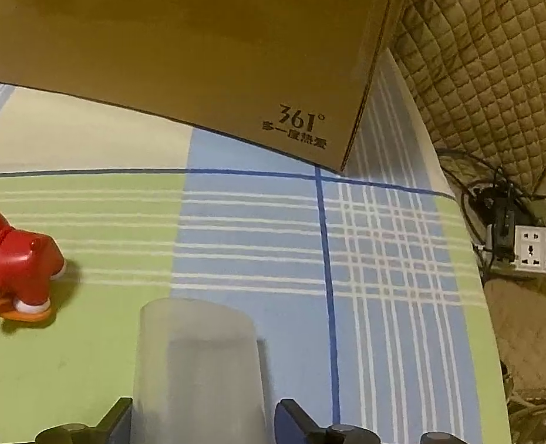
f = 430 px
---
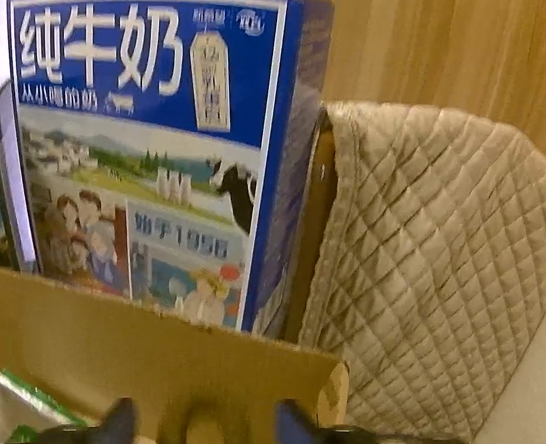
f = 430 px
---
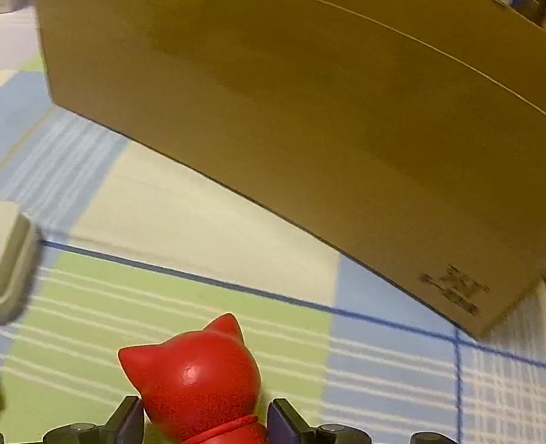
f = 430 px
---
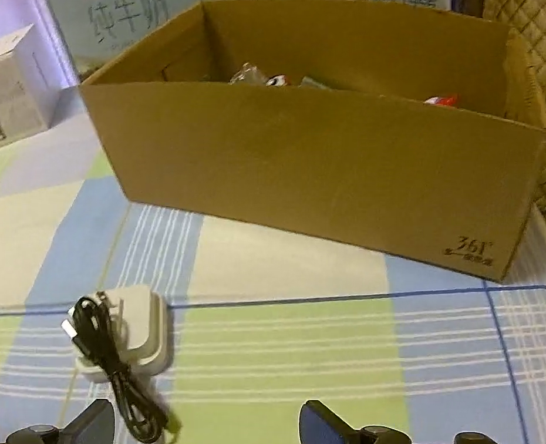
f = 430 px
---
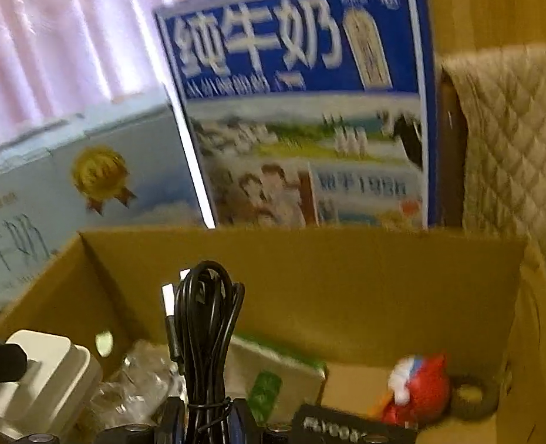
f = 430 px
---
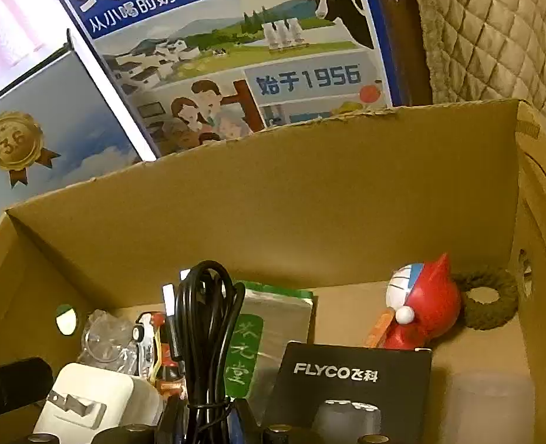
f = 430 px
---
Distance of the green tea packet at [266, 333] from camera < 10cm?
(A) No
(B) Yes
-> (A)
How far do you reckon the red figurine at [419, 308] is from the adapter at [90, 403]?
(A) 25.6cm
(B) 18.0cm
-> (B)
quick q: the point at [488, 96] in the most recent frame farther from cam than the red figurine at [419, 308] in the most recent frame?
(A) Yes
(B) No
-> (A)
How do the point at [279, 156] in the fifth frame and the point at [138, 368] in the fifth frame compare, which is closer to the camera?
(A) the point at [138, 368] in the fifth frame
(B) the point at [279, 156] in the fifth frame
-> (A)
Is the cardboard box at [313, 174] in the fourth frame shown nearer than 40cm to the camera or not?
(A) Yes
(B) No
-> (A)
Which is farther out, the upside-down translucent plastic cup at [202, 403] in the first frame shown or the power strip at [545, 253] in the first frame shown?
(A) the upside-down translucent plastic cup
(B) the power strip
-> (B)
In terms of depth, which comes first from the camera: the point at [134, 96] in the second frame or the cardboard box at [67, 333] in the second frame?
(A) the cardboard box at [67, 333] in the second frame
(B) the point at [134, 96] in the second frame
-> (A)
